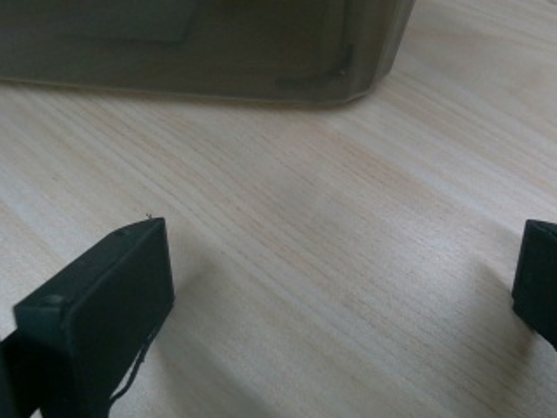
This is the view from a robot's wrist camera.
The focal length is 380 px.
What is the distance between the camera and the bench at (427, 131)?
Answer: 12.1 cm.
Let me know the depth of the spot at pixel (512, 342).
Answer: 9.0 cm.
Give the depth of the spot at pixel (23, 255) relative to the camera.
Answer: 11.1 cm.
